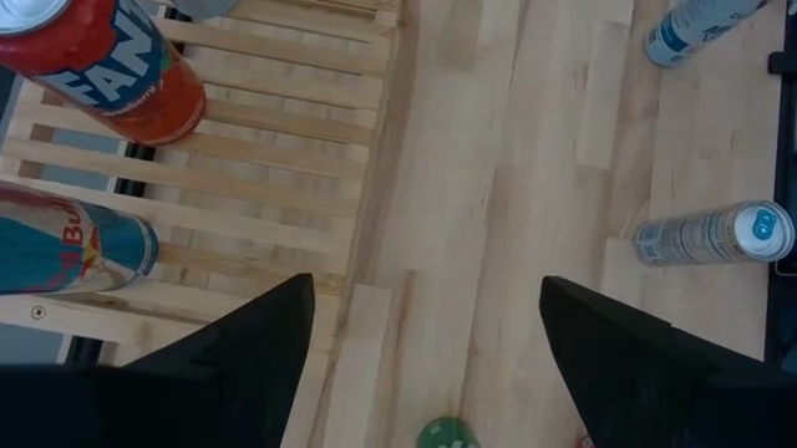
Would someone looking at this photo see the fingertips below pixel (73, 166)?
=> Yes
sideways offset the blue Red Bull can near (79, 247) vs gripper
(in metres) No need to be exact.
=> 0.17 m to the left
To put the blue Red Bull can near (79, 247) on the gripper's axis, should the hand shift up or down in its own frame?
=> Down
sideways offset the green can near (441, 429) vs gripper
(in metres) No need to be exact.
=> 0.03 m to the right
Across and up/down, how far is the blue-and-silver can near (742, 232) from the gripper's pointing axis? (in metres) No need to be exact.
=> 0.27 m to the right, 0.06 m down
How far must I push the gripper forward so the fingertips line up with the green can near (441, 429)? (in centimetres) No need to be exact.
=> Approx. 21 cm
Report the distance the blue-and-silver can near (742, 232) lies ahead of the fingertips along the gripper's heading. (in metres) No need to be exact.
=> Approx. 0.21 m
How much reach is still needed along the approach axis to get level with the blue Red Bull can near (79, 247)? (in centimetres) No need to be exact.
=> Approx. 9 cm
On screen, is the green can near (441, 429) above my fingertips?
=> No
